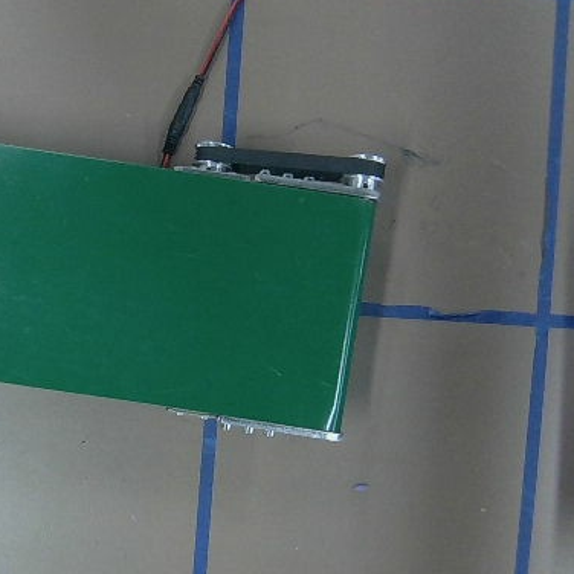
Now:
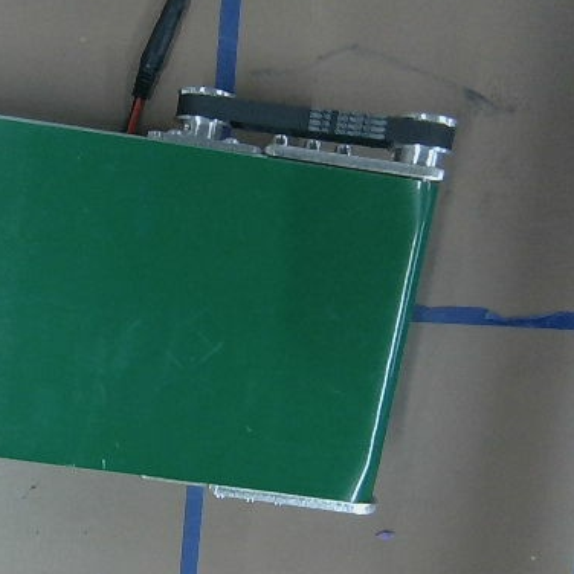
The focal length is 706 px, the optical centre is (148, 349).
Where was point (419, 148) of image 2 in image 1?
[360, 177]
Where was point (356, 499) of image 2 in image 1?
[329, 429]
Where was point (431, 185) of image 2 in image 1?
[370, 202]
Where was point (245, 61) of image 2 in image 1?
[243, 129]
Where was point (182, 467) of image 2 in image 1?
[198, 402]
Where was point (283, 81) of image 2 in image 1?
[270, 143]
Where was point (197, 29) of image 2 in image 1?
[209, 108]
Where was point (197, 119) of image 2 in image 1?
[208, 162]
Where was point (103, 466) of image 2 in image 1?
[140, 399]
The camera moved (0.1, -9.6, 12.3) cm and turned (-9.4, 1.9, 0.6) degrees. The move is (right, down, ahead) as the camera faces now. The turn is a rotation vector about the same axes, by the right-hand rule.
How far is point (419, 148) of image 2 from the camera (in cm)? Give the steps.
Match in image 1: (360, 177)
Lens distortion: small
Without the rotation = (360, 177) rotated by (9.4, -1.9, -0.6) degrees = (343, 48)
Disparity in y = 48 − 148 = -100 px
Pixels from centre = 48 − 349 = -301 px
Depth = (focal length × move down − pixels from centre × move ahead) / disparity = (706 × (-9.6) − (-301) × 12.3) / (-100) = (-6777.6 − (-3702.3)) / (-100) = -3075.3 / (-100) = 30.8 cm
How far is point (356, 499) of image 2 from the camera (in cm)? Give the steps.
Match in image 1: (329, 429)
Lens distortion: small
Without the rotation = (329, 429) rotated by (9.4, -1.9, -0.6) degrees = (304, 311)
Disparity in y = 311 − 499 = -188 px
Pixels from centre = 311 − 349 = -38 px
Depth = (focal length × move down − pixels from centre × move ahead) / disparity = (706 × (-9.6) − (-38) × 12.3) / (-188) = (-6777.6 − (-467.4)) / (-188) = -6310.2 / (-188) = 33.6 cm
